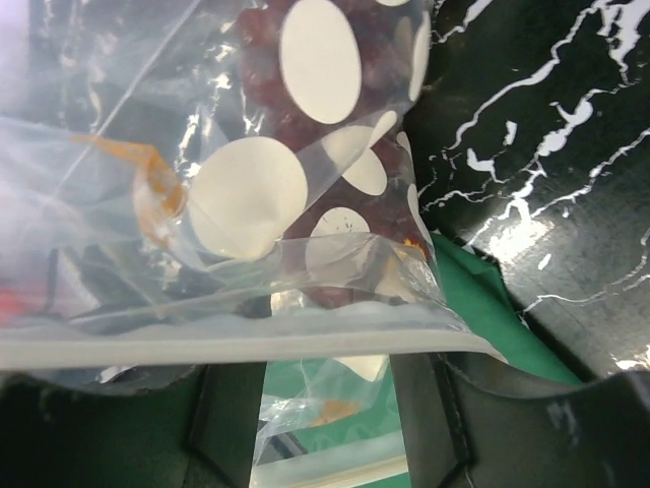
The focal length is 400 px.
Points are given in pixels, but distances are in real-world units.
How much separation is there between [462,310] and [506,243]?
0.04 meters

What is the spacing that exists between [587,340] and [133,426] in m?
0.23

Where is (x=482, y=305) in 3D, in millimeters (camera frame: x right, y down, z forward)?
(85, 32, 219)

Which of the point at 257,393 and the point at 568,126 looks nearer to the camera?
the point at 257,393

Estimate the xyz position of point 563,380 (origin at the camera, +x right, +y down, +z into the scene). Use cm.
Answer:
(12.5, 7.0, 20.9)

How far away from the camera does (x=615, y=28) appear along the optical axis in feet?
0.53

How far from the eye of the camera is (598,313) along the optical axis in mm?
203

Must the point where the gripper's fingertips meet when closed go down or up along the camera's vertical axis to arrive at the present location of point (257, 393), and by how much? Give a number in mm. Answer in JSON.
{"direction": "down", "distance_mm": 26}

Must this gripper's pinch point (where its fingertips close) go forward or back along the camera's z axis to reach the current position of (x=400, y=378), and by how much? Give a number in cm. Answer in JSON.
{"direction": "back", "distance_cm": 3.0}

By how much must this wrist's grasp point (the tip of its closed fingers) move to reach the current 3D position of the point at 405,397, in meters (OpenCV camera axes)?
(0.023, 0.023, -0.037)

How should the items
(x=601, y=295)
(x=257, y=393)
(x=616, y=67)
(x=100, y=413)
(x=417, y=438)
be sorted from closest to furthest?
(x=100, y=413) < (x=417, y=438) < (x=257, y=393) < (x=616, y=67) < (x=601, y=295)

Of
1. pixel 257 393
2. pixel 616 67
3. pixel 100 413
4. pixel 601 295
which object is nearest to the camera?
pixel 100 413

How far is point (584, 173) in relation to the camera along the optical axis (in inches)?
7.27

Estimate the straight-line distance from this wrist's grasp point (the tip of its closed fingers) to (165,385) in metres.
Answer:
0.09

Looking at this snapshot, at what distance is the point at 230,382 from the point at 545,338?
0.20m

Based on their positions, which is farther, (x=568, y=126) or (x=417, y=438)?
(x=568, y=126)

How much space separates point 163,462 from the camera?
0.06m

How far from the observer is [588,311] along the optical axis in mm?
205

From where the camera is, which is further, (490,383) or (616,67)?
(616,67)

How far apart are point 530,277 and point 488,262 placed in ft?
0.07

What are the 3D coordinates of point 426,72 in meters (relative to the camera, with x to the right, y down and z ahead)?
(0.050, -0.090, 0.203)

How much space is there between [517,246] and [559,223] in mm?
24

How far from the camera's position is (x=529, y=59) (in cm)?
18.1

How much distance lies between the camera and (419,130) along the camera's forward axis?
0.22 meters

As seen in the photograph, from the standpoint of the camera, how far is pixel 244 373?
0.11 meters

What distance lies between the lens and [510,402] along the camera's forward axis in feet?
0.15
